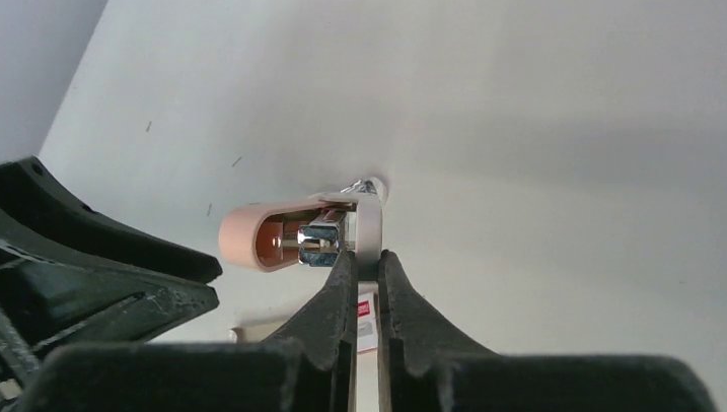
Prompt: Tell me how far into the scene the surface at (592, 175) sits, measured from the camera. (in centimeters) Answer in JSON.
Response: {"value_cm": 27.1}

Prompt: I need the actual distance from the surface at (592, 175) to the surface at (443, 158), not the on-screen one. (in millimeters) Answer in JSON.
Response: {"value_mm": 102}

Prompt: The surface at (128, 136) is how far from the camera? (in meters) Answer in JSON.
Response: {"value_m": 0.532}

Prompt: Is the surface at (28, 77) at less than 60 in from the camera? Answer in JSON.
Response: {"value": true}

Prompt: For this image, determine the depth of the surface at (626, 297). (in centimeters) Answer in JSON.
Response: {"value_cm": 24.3}

